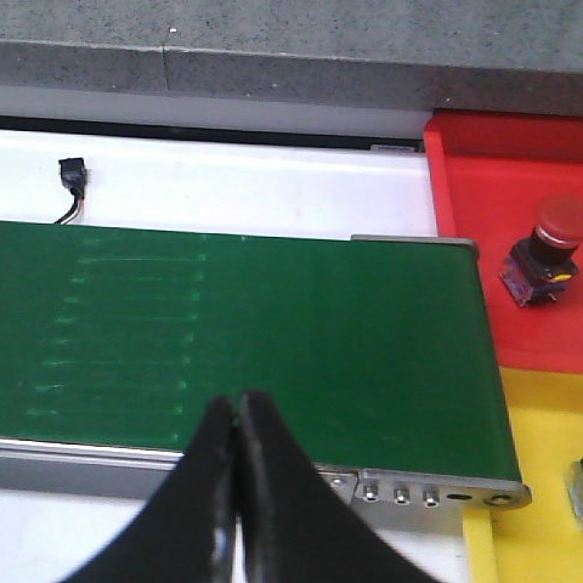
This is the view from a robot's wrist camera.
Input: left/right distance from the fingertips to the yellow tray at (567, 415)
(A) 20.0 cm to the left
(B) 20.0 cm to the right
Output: B
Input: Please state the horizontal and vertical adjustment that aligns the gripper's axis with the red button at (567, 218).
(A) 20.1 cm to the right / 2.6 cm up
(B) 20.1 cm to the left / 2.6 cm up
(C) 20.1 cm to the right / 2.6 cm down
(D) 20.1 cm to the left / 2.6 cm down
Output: C
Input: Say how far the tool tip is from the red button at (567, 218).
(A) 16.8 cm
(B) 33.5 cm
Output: B
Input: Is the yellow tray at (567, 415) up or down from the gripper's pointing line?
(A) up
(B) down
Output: B
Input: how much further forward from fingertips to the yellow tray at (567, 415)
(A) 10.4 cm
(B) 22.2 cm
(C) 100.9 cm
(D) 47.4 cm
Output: B
